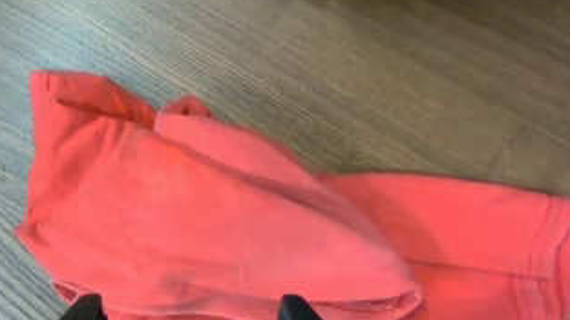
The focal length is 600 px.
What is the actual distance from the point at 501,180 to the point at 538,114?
0.049 metres

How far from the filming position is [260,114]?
38.2 centimetres

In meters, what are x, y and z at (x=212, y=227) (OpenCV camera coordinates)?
(-0.041, 0.037, 0.329)

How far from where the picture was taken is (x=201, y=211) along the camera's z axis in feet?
1.082

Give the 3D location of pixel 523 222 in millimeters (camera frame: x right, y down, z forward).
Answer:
(143, 37, 389)

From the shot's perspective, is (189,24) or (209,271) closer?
(209,271)

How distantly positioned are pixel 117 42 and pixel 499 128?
0.821 feet

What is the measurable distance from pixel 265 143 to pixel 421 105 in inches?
4.30

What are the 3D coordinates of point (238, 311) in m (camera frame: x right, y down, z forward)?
(-0.028, 0.085, 0.342)

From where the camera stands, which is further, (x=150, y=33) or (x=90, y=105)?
(x=150, y=33)

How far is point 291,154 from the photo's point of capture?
1.222 ft

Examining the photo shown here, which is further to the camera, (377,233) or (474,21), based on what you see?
(474,21)

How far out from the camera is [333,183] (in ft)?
1.243

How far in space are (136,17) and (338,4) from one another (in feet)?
0.441

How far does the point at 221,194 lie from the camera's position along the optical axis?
33.1 cm

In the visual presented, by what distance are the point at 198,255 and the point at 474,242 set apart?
171 millimetres

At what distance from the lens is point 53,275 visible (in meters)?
0.344

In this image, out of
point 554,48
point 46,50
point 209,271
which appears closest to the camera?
point 209,271

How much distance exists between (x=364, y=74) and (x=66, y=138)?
0.628 ft

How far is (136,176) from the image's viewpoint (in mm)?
332

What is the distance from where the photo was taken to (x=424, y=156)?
38.8cm

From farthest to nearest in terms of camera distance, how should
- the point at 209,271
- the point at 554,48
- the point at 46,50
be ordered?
1. the point at 554,48
2. the point at 46,50
3. the point at 209,271

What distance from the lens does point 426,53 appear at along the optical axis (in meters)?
0.395
